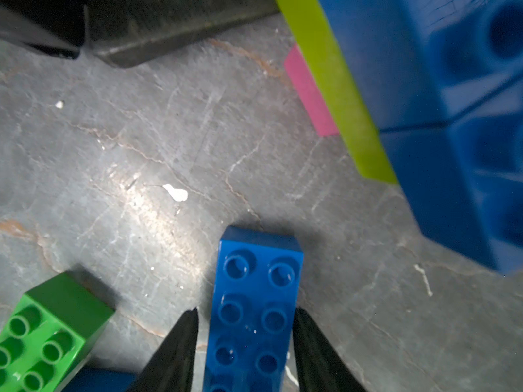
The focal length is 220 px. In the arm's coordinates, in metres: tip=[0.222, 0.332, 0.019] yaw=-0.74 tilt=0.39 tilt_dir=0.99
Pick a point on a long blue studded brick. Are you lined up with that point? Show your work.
Long blue studded brick: pixel (259, 271)
Going straight down, the gripper lands at: (247, 321)
Error right in the image ~ 0.005 m
Error up in the image ~ 0.026 m
Image right, in the arm's axes = (cos(yaw), sin(yaw)) = (cos(-0.74), sin(-0.74)) = (0.738, -0.674)
Image up, in the arm's axes = (-sin(yaw), cos(yaw)) = (0.674, 0.738)
Move = error right * image right + error up * image up = 0.005 * (0.738, -0.674) + 0.026 * (0.674, 0.738) = (0.021, 0.016) m
Goal = tip + move = (0.222, 0.332) + (0.021, 0.016) = (0.243, 0.348) m
Length of the move = sqrt(0.021**2 + 0.016**2) = 0.026 m
Lined up (within 0.02 m)? 0.026 >= 0.02, so no
